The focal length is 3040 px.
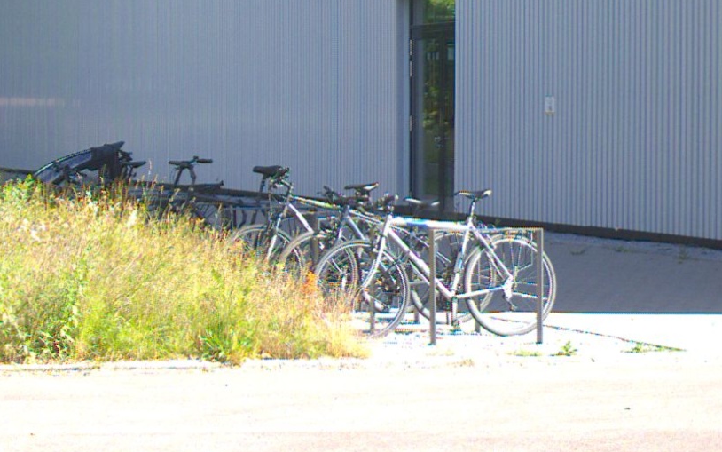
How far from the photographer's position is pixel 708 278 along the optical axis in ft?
87.7

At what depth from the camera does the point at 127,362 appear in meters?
17.7

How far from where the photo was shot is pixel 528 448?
42.4ft

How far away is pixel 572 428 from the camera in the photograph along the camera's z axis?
13.8 metres

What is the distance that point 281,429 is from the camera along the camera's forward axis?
13.6 meters

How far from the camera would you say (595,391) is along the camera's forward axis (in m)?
16.2

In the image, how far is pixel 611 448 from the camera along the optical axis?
12915 millimetres

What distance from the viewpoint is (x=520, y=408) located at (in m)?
14.8

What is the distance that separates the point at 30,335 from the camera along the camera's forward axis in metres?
17.9
